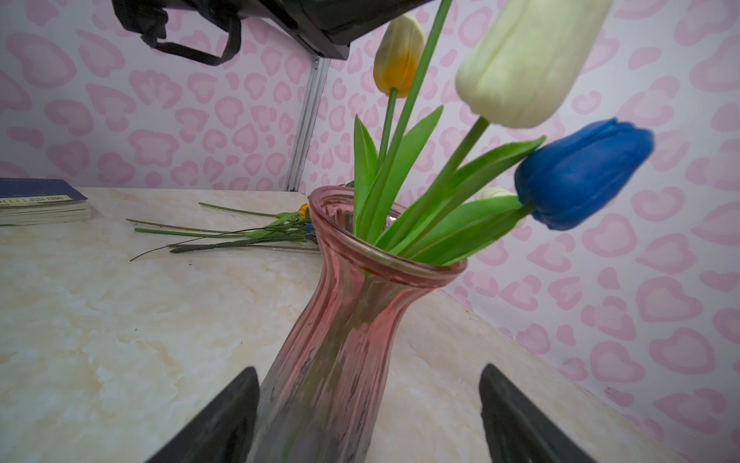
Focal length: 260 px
To slide the yellow tulip located at (x=517, y=74) away from the vase located at (x=322, y=386), which way do I push it, right or left, from the camera's view?
A: left B: right
Answer:
B
Would the green stem located at (x=394, y=90) need a longer hook than the blue tulip located at (x=576, y=172) to pull it in to the camera?
A: no B: yes
Answer:
B
Someone behind the camera has a finger on the yellow tulip located at (x=517, y=74). Should I tell them to slide it right or left to reach the vase located at (x=322, y=386)?
A: right B: left
Answer:
B
When painting this scene from back to front, would the green stem located at (x=394, y=90) be painted before the yellow tulip located at (x=517, y=74)?
A: yes B: no
Answer:
A
To pass between the blue tulip located at (x=576, y=172) and the green stem located at (x=394, y=90) without going around either, which side of the green stem located at (x=394, y=90) should the fingers skim past, left or right?
A: right B: left
Answer:
A
Loading items starting from the right side of the image, is the green stem located at (x=394, y=90) loaded after or before the blue tulip located at (x=576, y=172)?
A: before B: after
Answer:
B
